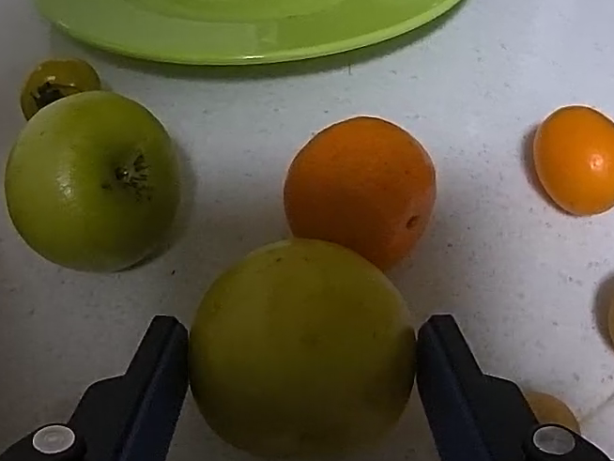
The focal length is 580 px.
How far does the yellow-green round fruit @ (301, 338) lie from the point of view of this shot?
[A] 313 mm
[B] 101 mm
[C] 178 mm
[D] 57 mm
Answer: [B]
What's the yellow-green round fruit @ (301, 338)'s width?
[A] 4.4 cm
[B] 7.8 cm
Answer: [A]
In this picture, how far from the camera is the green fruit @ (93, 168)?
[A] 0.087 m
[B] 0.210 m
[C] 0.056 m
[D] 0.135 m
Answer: [D]
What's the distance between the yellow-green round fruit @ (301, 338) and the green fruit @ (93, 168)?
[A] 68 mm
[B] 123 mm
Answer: [A]
